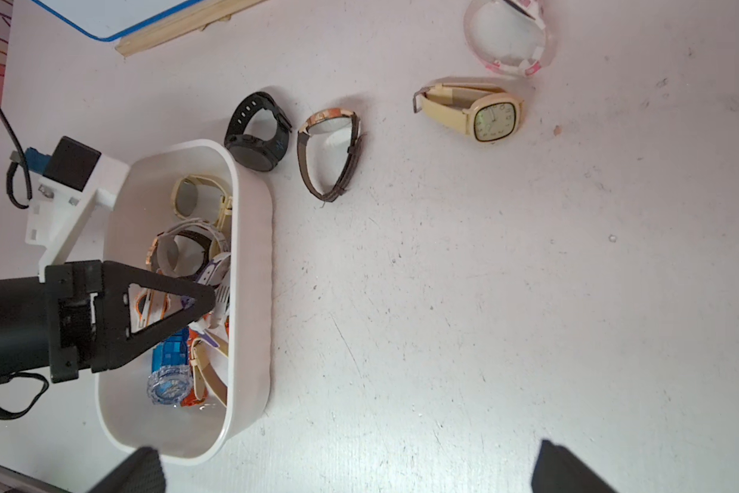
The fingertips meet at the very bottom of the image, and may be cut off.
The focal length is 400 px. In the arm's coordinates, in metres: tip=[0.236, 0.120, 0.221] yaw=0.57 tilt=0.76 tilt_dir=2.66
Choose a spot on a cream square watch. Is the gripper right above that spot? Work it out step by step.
Cream square watch: pixel (475, 116)
Spot straight below the gripper: (487, 369)
Offset right in the picture ≈ 0.003 m
Offset up in the picture ≈ 0.166 m
Picture right, in the arm's axes = (cos(yaw), sin(yaw)) = (cos(0.57), sin(0.57)) = (0.842, 0.540)
Picture up, in the arm's axes = (-sin(yaw), cos(yaw)) = (-0.540, 0.842)
Move = offset right · picture right + offset up · picture up = 0.003 · (0.842, 0.540) + 0.166 · (-0.540, 0.842) = (-0.087, 0.141) m
Goal = tip + move = (0.236, 0.120) + (-0.087, 0.141) = (0.149, 0.261) m
Distance to move = √((-0.087)² + 0.141²) = 0.166 m
Lined up (within 0.02 m)? 0.166 ≥ 0.02, so no
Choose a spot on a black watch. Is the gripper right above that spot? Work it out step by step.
Black watch: pixel (257, 141)
Spot straight below the gripper: (487, 369)
Offset right in the picture ≈ -0.183 m
Offset up in the picture ≈ 0.176 m
Picture right, in the arm's axes = (cos(yaw), sin(yaw)) = (cos(0.57), sin(0.57)) = (0.842, 0.540)
Picture up, in the arm's axes = (-sin(yaw), cos(yaw)) = (-0.540, 0.842)
Move = offset right · picture right + offset up · picture up = -0.183 · (0.842, 0.540) + 0.176 · (-0.540, 0.842) = (-0.249, 0.049) m
Goal = tip + move = (0.236, 0.120) + (-0.249, 0.049) = (-0.013, 0.169) m
Distance to move = √((-0.249)² + 0.049²) = 0.254 m
Lined up (within 0.02 m)? 0.254 ≥ 0.02, so no
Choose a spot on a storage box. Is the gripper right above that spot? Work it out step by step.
Storage box: pixel (256, 268)
Spot straight below the gripper: (487, 369)
Offset right in the picture ≈ -0.185 m
Offset up in the picture ≈ 0.071 m
Picture right, in the arm's axes = (cos(yaw), sin(yaw)) = (cos(0.57), sin(0.57)) = (0.842, 0.540)
Picture up, in the arm's axes = (-sin(yaw), cos(yaw)) = (-0.540, 0.842)
Move = offset right · picture right + offset up · picture up = -0.185 · (0.842, 0.540) + 0.071 · (-0.540, 0.842) = (-0.194, -0.040) m
Goal = tip + move = (0.236, 0.120) + (-0.194, -0.040) = (0.042, 0.080) m
Distance to move = √((-0.194)² + (-0.040)²) = 0.198 m
Lined up (within 0.02 m)? 0.198 ≥ 0.02, so no
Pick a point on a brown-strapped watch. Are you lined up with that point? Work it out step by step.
Brown-strapped watch: pixel (331, 153)
Spot straight below the gripper: (487, 369)
Offset right in the picture ≈ -0.127 m
Offset up in the picture ≈ 0.168 m
Picture right, in the arm's axes = (cos(yaw), sin(yaw)) = (cos(0.57), sin(0.57)) = (0.842, 0.540)
Picture up, in the arm's axes = (-sin(yaw), cos(yaw)) = (-0.540, 0.842)
Move = offset right · picture right + offset up · picture up = -0.127 · (0.842, 0.540) + 0.168 · (-0.540, 0.842) = (-0.198, 0.073) m
Goal = tip + move = (0.236, 0.120) + (-0.198, 0.073) = (0.038, 0.193) m
Distance to move = √((-0.198)² + 0.073²) = 0.211 m
Lined up (within 0.02 m)? 0.211 ≥ 0.02, so no
